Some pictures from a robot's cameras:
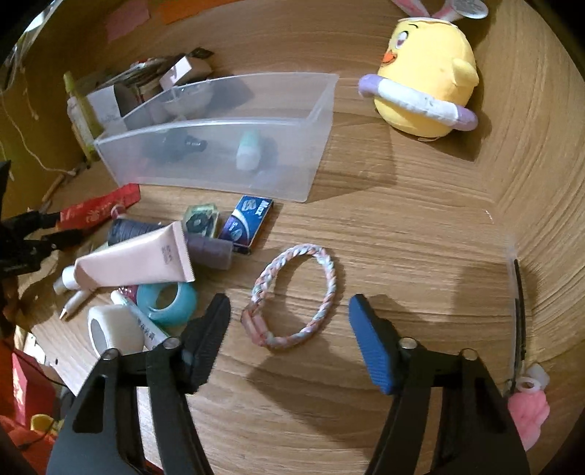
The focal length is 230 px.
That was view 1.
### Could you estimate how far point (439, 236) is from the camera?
5.9 in.

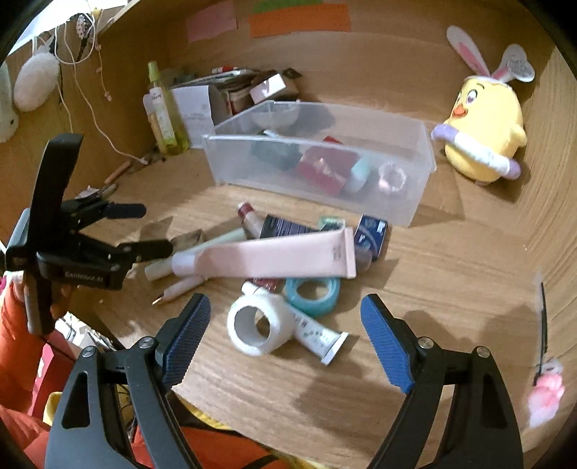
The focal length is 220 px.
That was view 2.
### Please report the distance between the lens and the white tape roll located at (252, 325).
5.9 in.

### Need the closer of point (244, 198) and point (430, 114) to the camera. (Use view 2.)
Point (244, 198).

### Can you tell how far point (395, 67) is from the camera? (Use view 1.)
6.9 in.

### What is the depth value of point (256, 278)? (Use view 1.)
5.7 in.

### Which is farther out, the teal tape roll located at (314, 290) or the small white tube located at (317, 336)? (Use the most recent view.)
The teal tape roll.

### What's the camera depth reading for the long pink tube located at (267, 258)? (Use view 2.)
6.2 in.

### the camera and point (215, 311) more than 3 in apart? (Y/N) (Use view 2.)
Y.

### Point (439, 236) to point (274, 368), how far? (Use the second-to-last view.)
6.0 in.

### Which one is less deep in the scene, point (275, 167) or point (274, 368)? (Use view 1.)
Point (274, 368).

